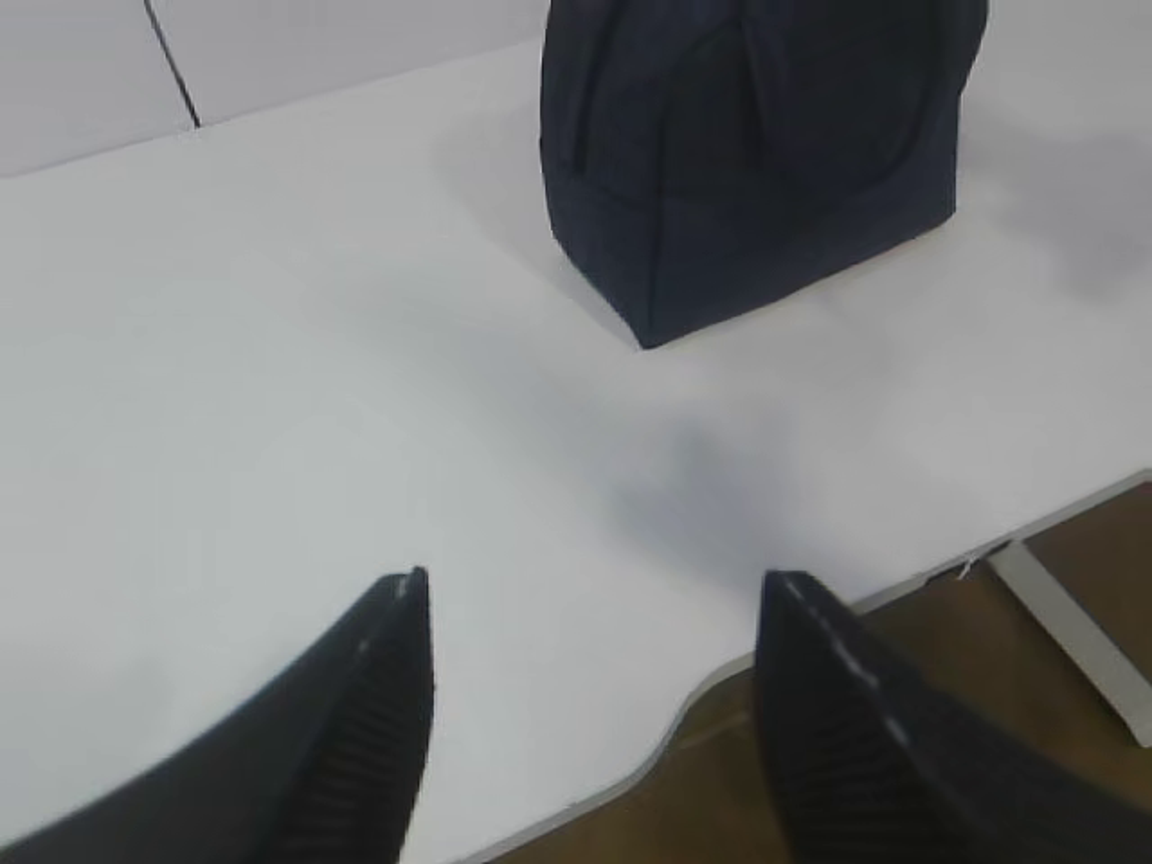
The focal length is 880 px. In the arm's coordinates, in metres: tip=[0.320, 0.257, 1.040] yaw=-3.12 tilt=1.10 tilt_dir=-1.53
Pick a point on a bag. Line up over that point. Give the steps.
Bag: at (742, 148)
Spot straight below the gripper: below the image
Offset right in the image ≈ 0.072 m
Offset up in the image ≈ 0.326 m
Image right, in the arm's axes = (cos(yaw), sin(yaw)) = (cos(-3.12), sin(-3.12)) = (-1.000, -0.022)
Image up, in the arm's axes = (-sin(yaw), cos(yaw)) = (0.022, -1.000)
Move = offset right × image right + offset up × image up = 0.072 × (-1.000, -0.022) + 0.326 × (0.022, -1.000) = (-0.065, -0.328) m
Goal = tip + move = (0.320, 0.257) + (-0.065, -0.328) = (0.255, -0.071) m
Distance to move = √((-0.065)² + (-0.328)²) = 0.334 m
Already lined up (within 0.02 m)? 0.334 ≥ 0.02, so no
